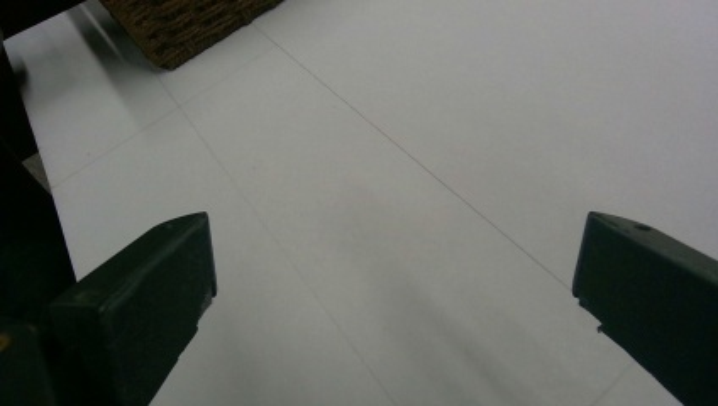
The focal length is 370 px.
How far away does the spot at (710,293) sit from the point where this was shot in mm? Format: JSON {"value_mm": 59}
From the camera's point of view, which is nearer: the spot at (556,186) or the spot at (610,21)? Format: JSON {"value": "spot at (556,186)"}
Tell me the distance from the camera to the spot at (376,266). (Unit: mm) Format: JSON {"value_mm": 188}
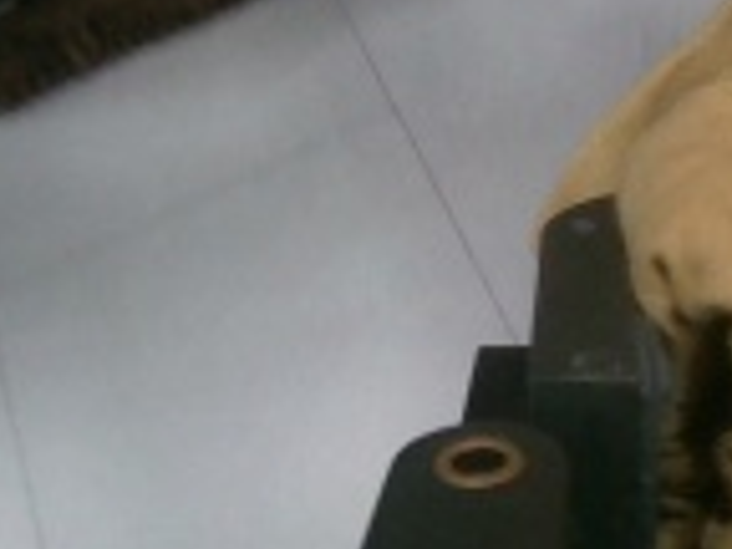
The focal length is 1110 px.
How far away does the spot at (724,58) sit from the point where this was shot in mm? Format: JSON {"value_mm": 123}
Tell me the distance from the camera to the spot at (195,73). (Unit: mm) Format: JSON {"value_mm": 264}
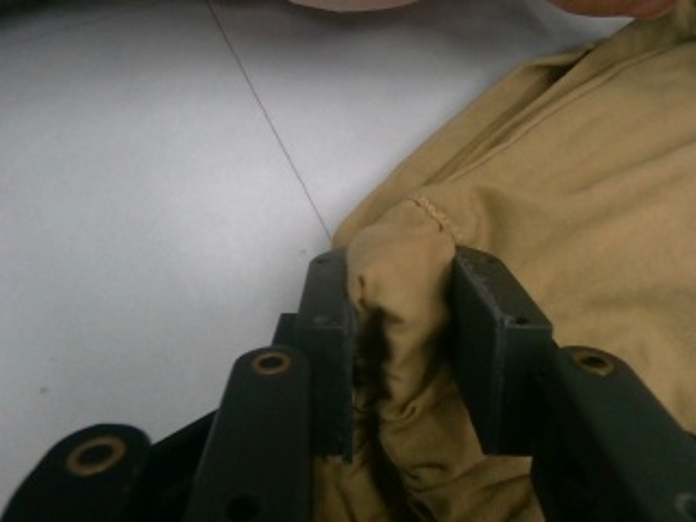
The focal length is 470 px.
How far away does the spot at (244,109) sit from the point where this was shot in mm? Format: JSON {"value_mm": 138}
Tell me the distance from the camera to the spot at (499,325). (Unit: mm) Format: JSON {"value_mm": 70}
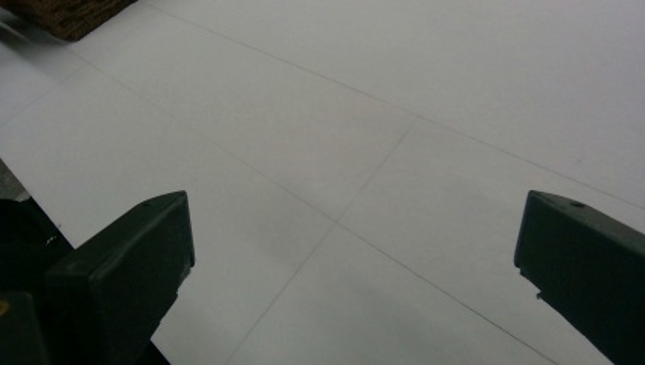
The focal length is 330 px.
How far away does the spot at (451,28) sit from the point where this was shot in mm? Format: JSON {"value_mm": 261}
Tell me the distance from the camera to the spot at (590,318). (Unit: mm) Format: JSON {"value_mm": 69}
